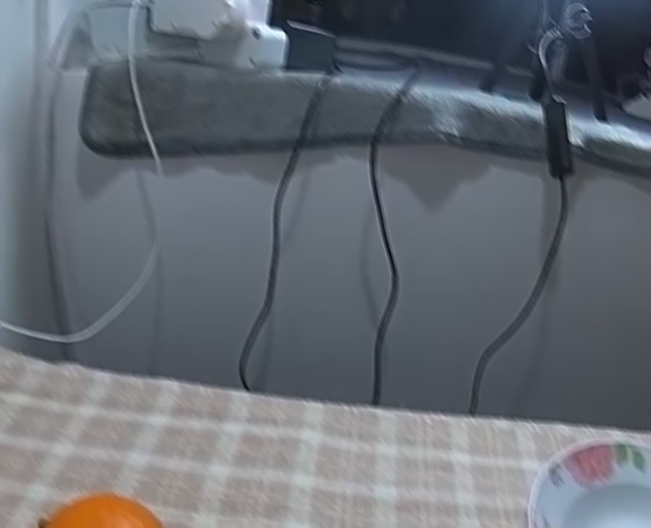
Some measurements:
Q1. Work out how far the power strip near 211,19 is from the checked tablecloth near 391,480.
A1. 38.6 centimetres

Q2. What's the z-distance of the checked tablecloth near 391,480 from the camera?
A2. 33.4 centimetres

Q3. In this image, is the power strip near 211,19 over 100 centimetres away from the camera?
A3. No

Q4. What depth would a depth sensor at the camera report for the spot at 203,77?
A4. 48.7 centimetres

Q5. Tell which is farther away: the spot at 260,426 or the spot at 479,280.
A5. The spot at 479,280

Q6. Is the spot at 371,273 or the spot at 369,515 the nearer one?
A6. The spot at 369,515

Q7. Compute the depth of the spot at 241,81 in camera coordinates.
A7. 48.7 centimetres

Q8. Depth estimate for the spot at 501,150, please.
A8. 50.1 centimetres

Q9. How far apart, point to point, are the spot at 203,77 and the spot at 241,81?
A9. 3.3 centimetres

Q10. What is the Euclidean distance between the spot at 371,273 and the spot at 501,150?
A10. 16.6 centimetres

